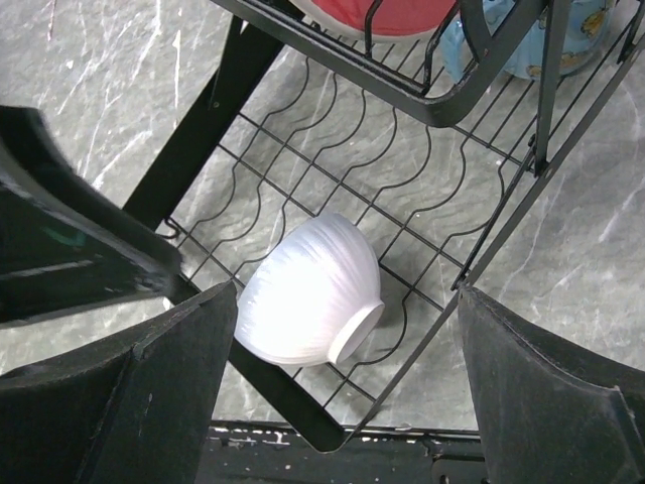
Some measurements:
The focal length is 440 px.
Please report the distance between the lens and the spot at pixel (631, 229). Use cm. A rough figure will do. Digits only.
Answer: 30
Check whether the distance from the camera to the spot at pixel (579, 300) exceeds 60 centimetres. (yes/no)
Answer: No.
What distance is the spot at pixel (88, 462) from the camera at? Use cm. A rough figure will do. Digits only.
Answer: 8
